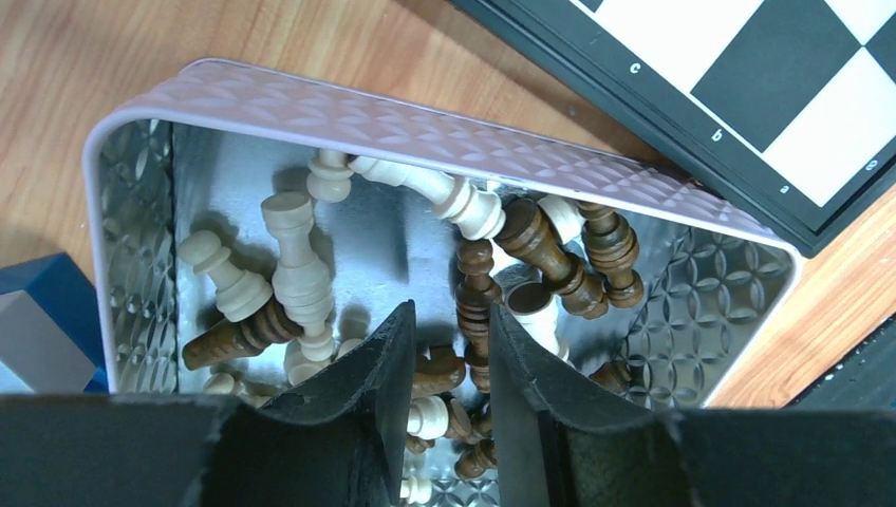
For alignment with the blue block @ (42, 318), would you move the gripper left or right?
Left!
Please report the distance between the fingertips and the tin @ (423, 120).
About 6.3 centimeters straight-line.
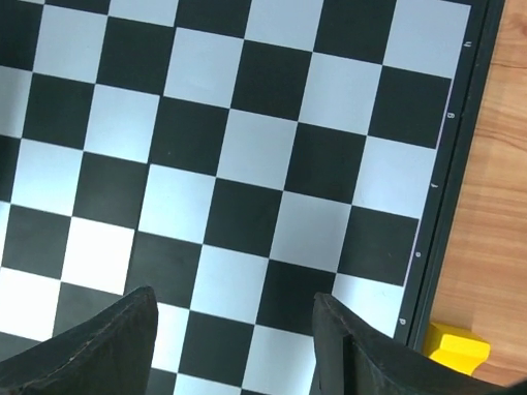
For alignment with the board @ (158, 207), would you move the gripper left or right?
Left!
